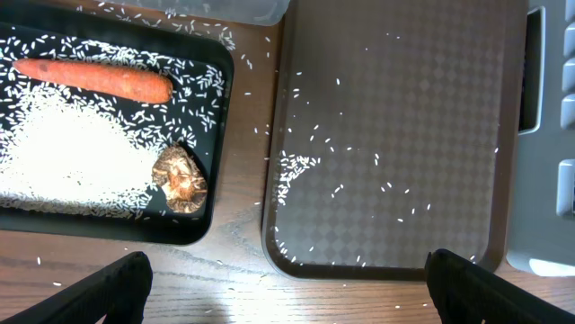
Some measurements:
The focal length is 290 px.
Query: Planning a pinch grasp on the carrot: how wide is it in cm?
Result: around 2.3 centimeters
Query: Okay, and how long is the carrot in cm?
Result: around 13.9 centimeters
